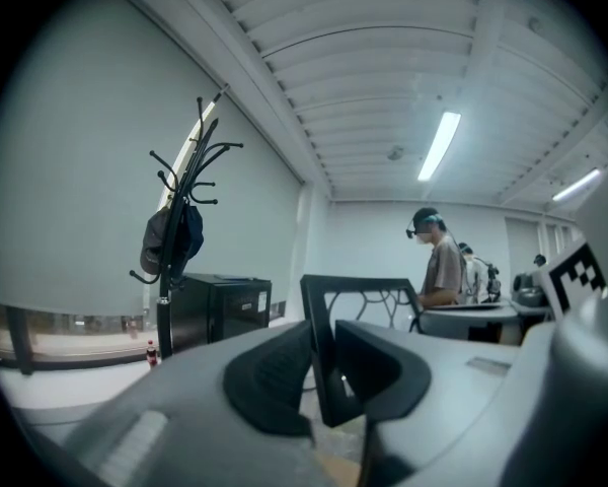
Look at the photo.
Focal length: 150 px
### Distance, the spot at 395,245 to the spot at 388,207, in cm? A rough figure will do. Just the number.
76

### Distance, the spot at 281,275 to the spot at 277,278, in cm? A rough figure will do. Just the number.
9

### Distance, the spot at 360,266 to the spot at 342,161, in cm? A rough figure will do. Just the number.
182

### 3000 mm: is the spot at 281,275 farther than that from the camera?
no

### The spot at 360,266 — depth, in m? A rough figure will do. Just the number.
2.66

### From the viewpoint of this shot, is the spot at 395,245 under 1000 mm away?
no

